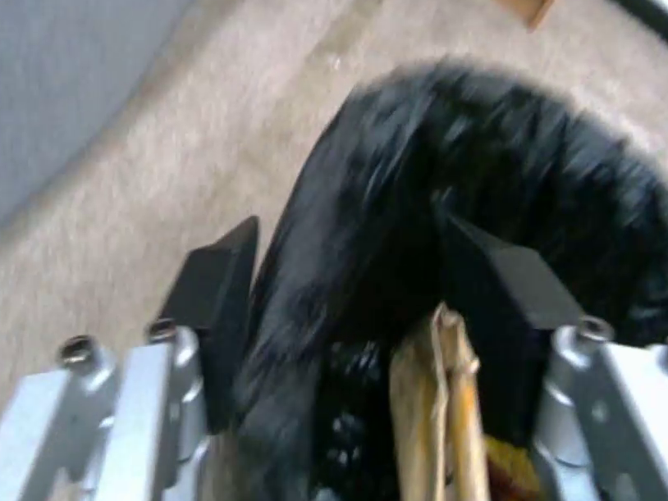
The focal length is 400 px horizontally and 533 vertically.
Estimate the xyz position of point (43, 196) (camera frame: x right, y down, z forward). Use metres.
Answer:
(-0.280, -0.039, 0.374)

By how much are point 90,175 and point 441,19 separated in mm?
610

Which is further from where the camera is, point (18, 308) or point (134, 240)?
point (134, 240)

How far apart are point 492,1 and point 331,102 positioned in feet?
1.564

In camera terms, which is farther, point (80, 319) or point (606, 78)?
point (606, 78)

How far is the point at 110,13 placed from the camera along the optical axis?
0.359m

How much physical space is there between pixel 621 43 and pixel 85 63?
3.581 ft

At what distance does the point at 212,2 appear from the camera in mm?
550

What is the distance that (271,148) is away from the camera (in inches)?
19.21

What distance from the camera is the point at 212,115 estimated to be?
477 mm

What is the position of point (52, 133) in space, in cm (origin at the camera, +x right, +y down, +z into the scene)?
(-25.7, -8.0, 35.4)

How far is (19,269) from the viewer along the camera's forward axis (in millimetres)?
344

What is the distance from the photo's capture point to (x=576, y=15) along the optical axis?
0.922 m

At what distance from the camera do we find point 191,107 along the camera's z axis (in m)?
0.471

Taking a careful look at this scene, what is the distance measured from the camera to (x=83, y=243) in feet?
1.216

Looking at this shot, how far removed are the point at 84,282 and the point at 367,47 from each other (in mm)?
466

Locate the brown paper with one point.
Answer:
[435,407]
